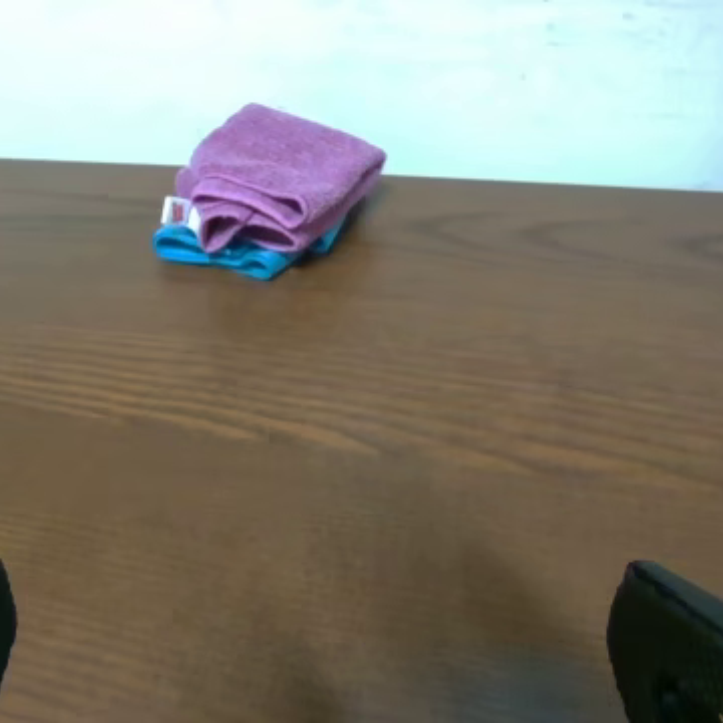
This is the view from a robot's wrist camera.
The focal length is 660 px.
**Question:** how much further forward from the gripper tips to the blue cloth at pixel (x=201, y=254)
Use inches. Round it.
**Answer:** Approx. 15 inches.

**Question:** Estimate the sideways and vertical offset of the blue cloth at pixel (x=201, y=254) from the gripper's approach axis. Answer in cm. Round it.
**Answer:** Move 8 centimetres to the left and 7 centimetres down.

